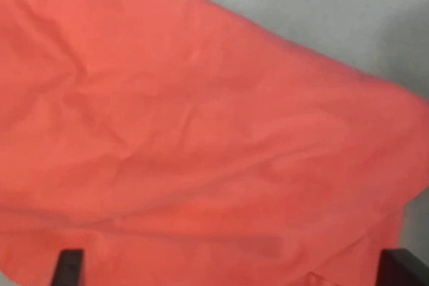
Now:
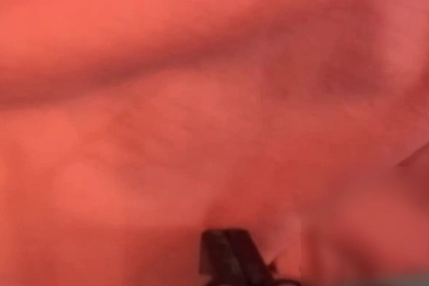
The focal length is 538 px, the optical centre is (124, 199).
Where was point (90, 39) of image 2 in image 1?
[189, 229]
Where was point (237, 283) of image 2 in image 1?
on the gripper
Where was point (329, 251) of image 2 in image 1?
out of view
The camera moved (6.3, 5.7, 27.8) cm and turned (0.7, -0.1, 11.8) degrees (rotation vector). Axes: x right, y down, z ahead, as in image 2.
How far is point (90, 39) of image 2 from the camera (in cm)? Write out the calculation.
In image 1: (189, 229)
Lens distortion: small
With the camera's turn undone = (189, 229) rotated by (-0.7, 0.1, -11.8) degrees = (195, 222)
Parallax in y = 222 - 39 = 183 px
Pixels from centre = 222 - 199 = 23 px
Depth = (focal length * move down - pixels from centre * move ahead) / parallax = (538 * 5.7 - 23 * 27.8) / 183 = (3066.6 - 639.4) / 183 = 2427.2 / 183 = 13.3 cm
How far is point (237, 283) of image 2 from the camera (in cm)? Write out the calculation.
In image 1: it moves with the camera, so can't triangulate
Estimated depth ≈ 13.2 cm
